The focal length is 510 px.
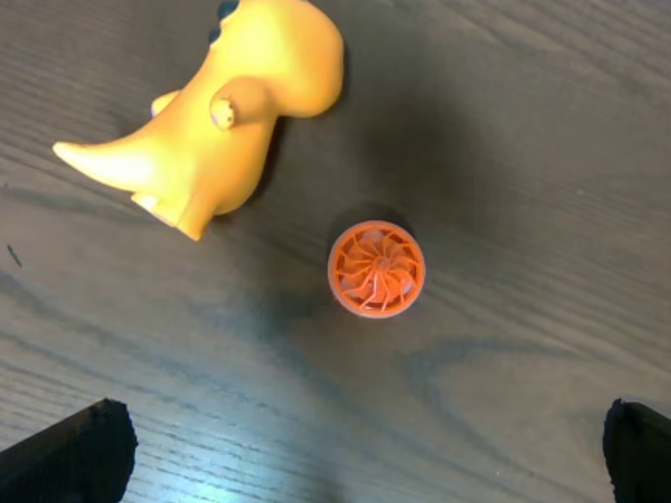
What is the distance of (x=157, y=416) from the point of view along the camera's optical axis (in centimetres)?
26.7

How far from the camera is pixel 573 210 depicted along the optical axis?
0.999 feet

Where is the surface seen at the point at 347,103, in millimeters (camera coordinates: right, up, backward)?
(8, 90, -305)

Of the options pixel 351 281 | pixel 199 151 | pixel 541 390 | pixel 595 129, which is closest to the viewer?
pixel 199 151

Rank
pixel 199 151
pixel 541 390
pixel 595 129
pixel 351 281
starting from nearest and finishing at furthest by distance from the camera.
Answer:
pixel 199 151 < pixel 351 281 < pixel 541 390 < pixel 595 129

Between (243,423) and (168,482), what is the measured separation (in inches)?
1.82

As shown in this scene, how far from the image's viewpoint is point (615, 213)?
306mm

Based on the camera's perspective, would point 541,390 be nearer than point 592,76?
Yes

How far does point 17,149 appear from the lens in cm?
28.6

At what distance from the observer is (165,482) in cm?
26.2

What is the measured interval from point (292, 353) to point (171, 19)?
21.1 centimetres

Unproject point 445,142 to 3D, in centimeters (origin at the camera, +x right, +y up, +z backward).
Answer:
(6.8, 6.7, -30.6)

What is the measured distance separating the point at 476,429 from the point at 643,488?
0.679 feet

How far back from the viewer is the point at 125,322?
0.274 metres

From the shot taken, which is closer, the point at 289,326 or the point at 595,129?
the point at 289,326

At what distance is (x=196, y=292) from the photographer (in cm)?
27.9

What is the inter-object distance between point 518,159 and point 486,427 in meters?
0.162

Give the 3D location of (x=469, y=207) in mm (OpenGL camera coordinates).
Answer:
(81, 27, -300)

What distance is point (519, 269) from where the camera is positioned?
0.968 feet

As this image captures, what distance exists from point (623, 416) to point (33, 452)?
0.313 ft

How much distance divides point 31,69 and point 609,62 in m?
0.358

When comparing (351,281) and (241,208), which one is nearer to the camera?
(351,281)

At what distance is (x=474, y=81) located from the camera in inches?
12.38
